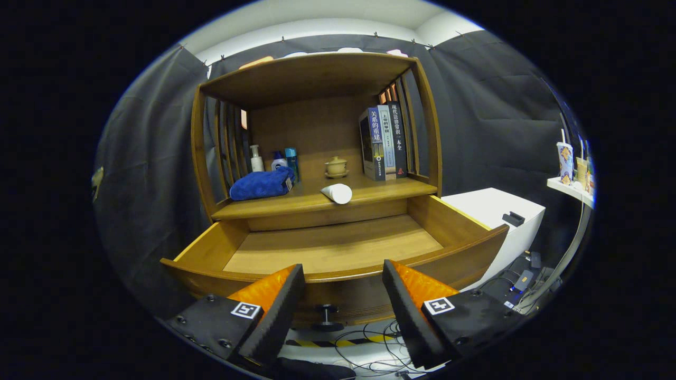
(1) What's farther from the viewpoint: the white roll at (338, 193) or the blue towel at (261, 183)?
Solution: The blue towel.
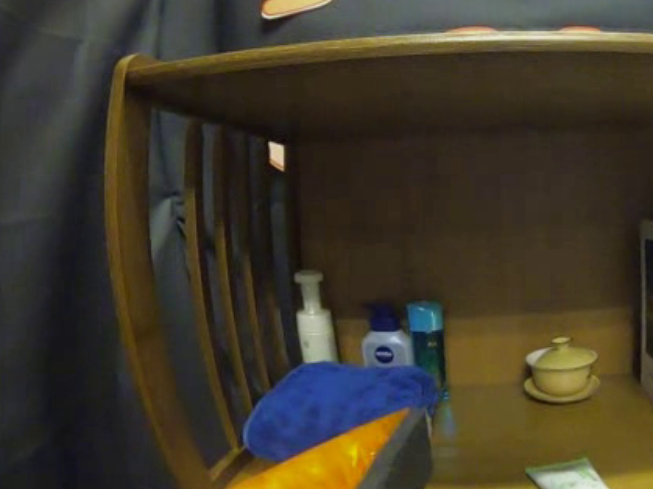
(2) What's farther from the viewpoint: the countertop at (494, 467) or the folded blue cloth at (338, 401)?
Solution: The folded blue cloth.
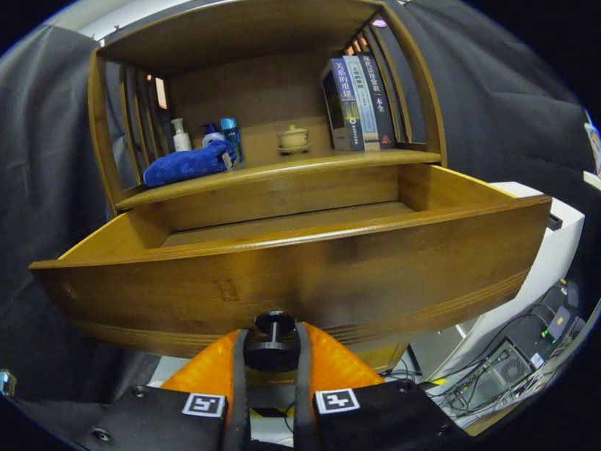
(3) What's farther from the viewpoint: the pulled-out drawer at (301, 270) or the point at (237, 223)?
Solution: The point at (237, 223).
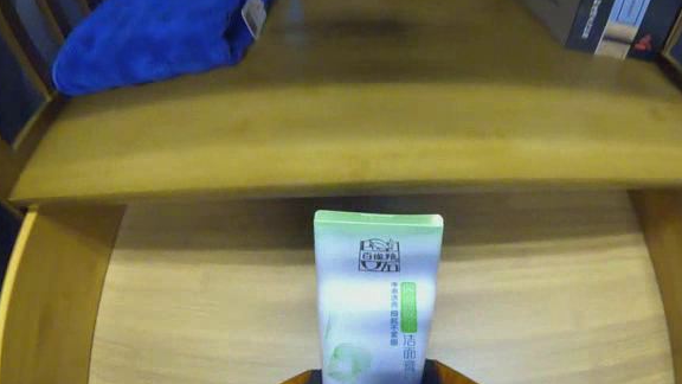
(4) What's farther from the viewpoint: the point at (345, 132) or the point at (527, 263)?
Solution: The point at (527, 263).
